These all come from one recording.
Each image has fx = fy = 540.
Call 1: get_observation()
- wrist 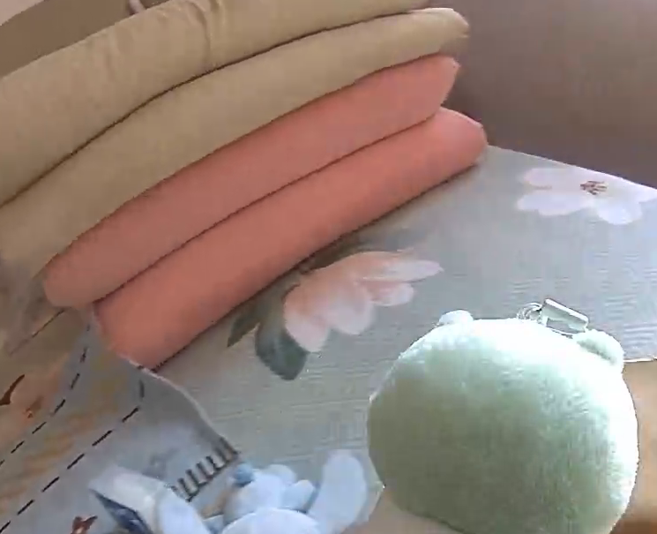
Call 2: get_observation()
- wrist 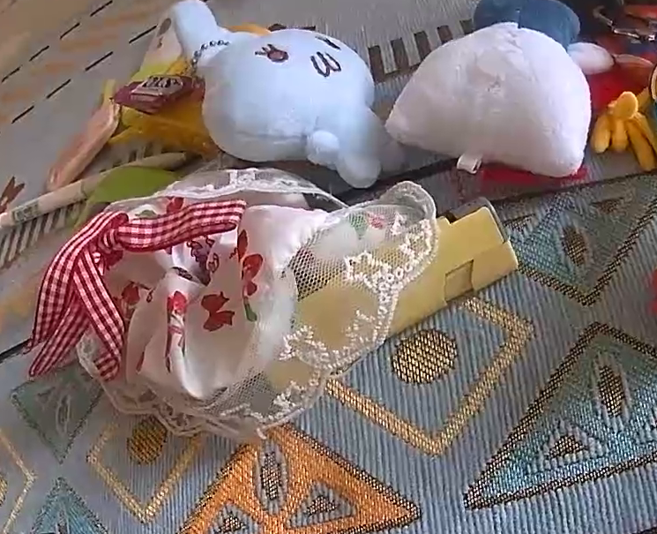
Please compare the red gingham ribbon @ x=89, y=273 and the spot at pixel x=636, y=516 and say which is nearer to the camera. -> spot at pixel x=636, y=516
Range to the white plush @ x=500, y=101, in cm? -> 14.2
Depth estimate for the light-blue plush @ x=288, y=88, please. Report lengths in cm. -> 16.0
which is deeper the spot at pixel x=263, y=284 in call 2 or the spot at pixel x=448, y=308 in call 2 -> spot at pixel x=448, y=308 in call 2
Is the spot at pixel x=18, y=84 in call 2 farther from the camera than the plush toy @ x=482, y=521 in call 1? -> Yes
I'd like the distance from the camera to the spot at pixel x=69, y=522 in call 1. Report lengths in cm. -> 43.9
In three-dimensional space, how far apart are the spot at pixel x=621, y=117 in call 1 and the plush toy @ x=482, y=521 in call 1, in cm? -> 124.7
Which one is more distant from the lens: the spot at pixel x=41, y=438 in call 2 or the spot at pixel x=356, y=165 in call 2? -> spot at pixel x=41, y=438 in call 2
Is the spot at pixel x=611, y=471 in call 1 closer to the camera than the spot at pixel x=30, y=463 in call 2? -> Yes
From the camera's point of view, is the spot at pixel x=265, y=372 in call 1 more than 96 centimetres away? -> No
